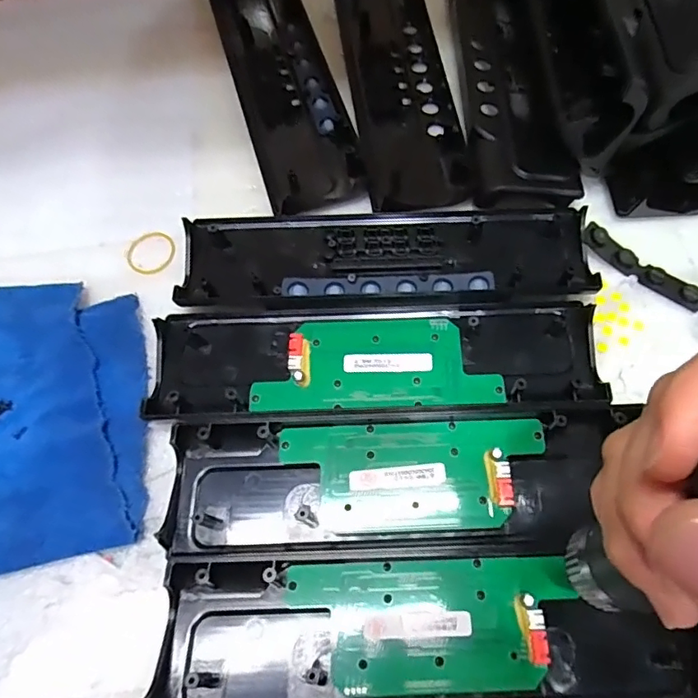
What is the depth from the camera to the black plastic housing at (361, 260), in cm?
32.7
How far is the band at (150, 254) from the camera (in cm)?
33.5
